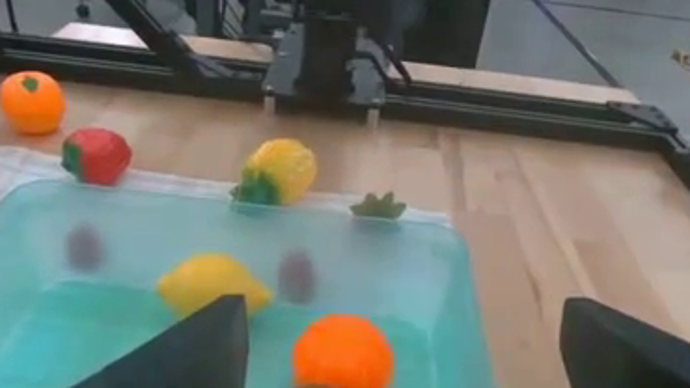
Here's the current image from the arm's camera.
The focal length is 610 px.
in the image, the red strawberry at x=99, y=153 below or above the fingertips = above
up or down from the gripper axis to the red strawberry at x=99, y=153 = down
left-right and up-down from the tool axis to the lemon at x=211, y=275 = 82 mm to the left / 82 mm down
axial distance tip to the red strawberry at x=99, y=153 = 336 mm
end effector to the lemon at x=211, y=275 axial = 210 mm
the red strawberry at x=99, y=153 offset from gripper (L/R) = 186 mm to the left
